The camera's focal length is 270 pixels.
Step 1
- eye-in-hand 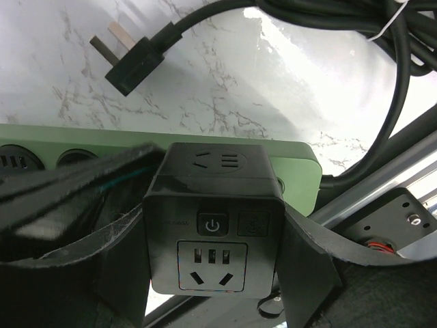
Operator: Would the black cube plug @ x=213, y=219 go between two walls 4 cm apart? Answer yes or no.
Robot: no
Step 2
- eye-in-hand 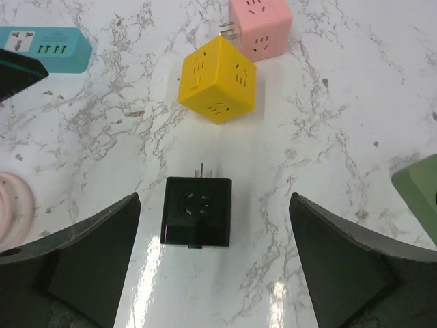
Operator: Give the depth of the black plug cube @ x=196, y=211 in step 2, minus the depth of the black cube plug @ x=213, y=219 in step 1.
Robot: 11.7 cm
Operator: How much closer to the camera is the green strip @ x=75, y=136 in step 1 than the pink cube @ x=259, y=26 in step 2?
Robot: 11.9 cm
